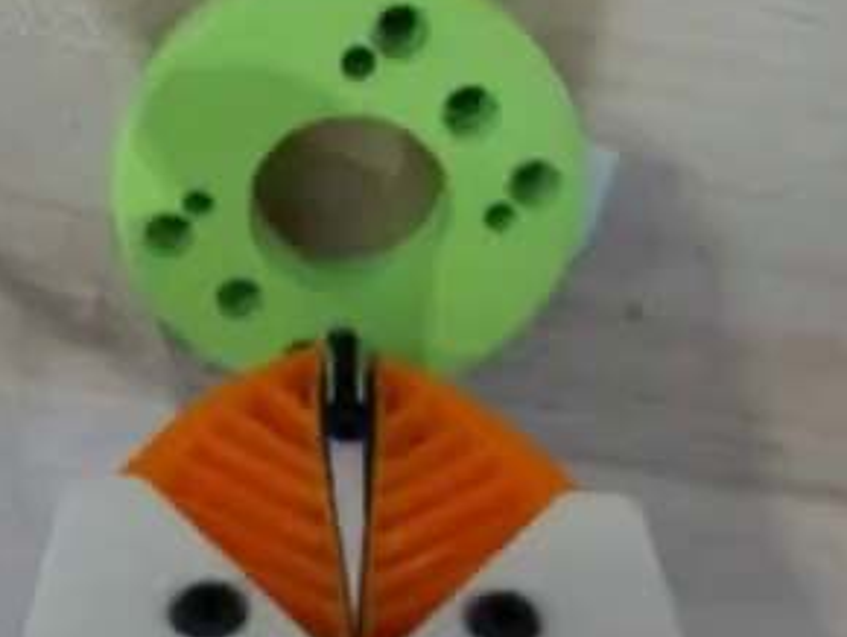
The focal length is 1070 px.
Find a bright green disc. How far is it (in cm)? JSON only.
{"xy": [351, 33], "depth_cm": 18.5}
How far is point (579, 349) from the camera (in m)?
0.24
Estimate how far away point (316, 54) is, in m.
0.19
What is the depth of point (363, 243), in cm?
22.5
